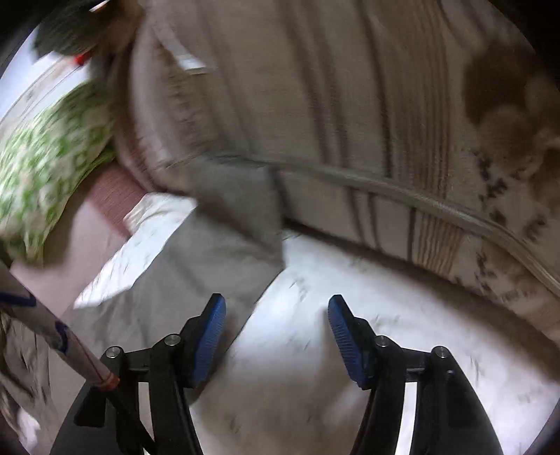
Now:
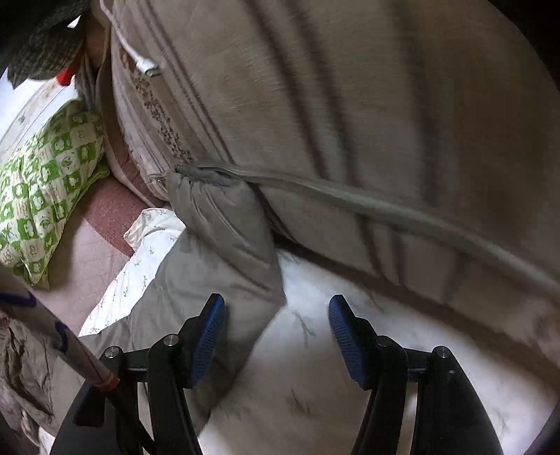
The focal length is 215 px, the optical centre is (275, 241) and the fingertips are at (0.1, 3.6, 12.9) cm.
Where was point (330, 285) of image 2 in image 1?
[324, 253]
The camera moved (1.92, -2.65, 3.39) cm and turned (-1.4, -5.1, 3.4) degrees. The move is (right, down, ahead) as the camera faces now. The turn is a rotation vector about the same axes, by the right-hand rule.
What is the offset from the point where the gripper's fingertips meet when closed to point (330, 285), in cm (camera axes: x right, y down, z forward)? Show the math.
In image 1: (324, 253)
Lens distortion: small
Corrected for the turn = (324, 253) rotated by (1.4, 5.1, -3.4) degrees = (345, 244)
Parallax in y = 244 - 285 = -41 px
Pixels from centre = 244 - 241 = 3 px
Depth = (focal length * move down - pixels from centre * move ahead) / parallax = (215 * (-2.65) - 3 * 3.39) / (-41) = (-569.75 - 10.17) / (-41) = -579.92 / (-41) = 14.1 cm
Right of the camera = (x - centre x) * depth / focal length = (330 - 275) * 14.1 / 215 = 3.6 cm
Down from the camera = (y - centre y) * depth / focal length = (285 - 241) * 14.1 / 215 = 2.9 cm
Offset = (right, down, depth) - fingertips = (3.6, 2.9, 14.1) - (0.1, 3.6, 12.9) = (3.5, -0.7, 1.2) cm
Would closing now pinch that exact spot? maybe
